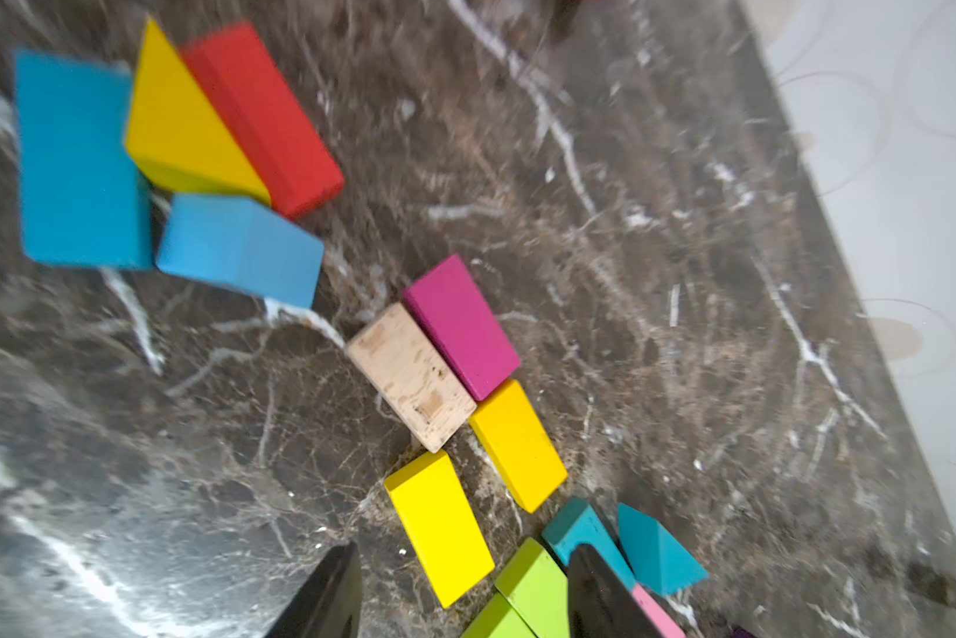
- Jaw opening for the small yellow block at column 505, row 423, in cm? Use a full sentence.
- The real width of the small yellow block at column 505, row 423 is roughly 3.1 centimetres.
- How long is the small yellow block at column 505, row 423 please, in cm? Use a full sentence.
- Lengthwise, the small yellow block at column 505, row 423 comes in at around 6.0 centimetres.
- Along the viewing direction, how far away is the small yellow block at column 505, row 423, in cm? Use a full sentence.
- The distance between the lens and the small yellow block at column 505, row 423 is 19.3 centimetres.
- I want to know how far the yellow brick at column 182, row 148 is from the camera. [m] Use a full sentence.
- The range from the camera to the yellow brick at column 182, row 148 is 0.125 metres.
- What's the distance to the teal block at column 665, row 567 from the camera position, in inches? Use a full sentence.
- From the viewpoint of this photo, the teal block at column 665, row 567 is 8.5 inches away.
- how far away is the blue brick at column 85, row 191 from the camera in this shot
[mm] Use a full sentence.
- From the viewpoint of this photo, the blue brick at column 85, row 191 is 126 millimetres away.
